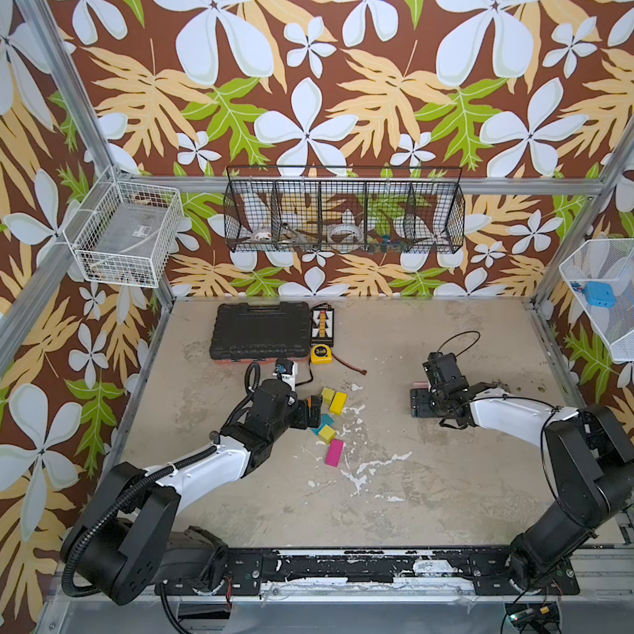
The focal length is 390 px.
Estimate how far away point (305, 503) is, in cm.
84.5
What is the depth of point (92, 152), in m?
0.86
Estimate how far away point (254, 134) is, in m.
0.87
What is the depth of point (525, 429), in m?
0.57
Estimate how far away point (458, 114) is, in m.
0.83
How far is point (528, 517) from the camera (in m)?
0.83
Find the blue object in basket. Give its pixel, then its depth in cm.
(598, 294), 87.5 cm
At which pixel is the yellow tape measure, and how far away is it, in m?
(320, 353), 1.068 m
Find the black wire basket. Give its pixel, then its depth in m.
(293, 208), 1.007 m
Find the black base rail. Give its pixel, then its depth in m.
(476, 571), 0.755 m
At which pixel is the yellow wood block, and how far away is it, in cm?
(336, 408), 97.6 cm
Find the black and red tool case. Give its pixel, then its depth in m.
(243, 332), 1.097 m
